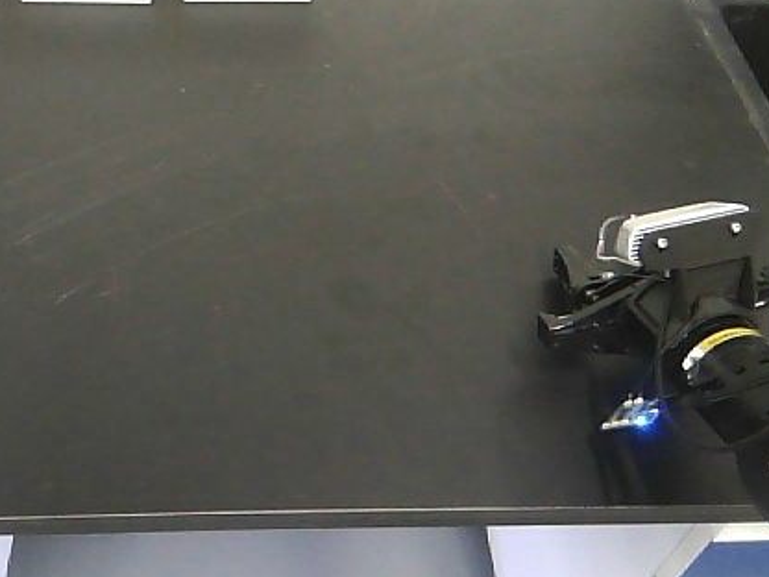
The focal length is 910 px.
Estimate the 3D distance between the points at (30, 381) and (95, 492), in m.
0.10
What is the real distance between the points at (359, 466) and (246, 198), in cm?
25.3
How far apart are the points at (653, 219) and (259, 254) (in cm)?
28.7
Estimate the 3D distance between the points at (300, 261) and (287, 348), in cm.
8.3
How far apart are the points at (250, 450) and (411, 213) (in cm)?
24.7
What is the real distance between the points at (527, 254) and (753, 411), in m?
0.24
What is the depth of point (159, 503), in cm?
56.1
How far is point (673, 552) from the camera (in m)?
0.71
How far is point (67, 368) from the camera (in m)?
0.62
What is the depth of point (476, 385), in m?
0.61
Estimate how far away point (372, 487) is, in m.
0.57
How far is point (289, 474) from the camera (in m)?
0.57
